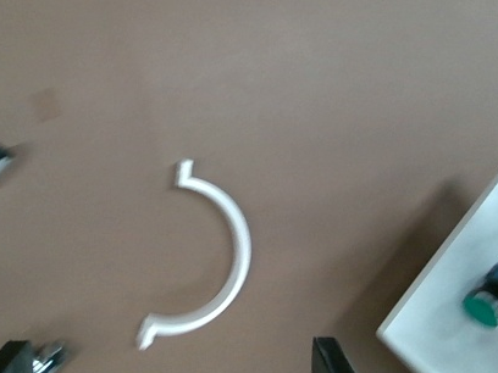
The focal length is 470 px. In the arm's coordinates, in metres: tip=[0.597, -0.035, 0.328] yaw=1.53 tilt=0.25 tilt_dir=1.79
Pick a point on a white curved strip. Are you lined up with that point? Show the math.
White curved strip: pixel (156, 324)
Going straight down, the gripper lands at: (117, 225)
Gap right in the picture ≈ 0.036 m
Gap up in the picture ≈ -0.104 m
Picture right, in the arm's axes = (cos(yaw), sin(yaw)) = (cos(1.53), sin(1.53)) = (0.041, 0.999)
Picture up, in the arm's axes = (-sin(yaw), cos(yaw)) = (-0.999, 0.041)
Move = gap right * picture right + gap up * picture up = 0.036 * (0.041, 0.999) + (-0.104) * (-0.999, 0.041) = (0.105, 0.032) m
Goal = tip + move = (0.597, -0.035) + (0.105, 0.032) = (0.702, -0.003) m
Distance to move = sqrt(0.105^2 + 0.032^2) = 0.110 m
Lined up (within 0.02 m)? 0.110 >= 0.02, so no
